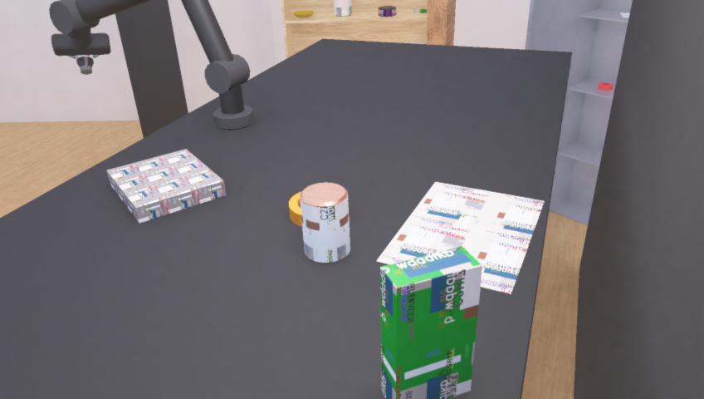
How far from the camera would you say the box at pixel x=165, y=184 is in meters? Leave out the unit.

1.066

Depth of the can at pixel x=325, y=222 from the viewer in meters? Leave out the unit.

0.836

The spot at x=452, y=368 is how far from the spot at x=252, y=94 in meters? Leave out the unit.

1.221

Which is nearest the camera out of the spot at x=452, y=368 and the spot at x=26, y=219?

spot at x=452, y=368

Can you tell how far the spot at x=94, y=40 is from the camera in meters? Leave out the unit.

1.495

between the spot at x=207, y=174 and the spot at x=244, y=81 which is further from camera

spot at x=244, y=81

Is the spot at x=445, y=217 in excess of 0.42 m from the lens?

Yes.

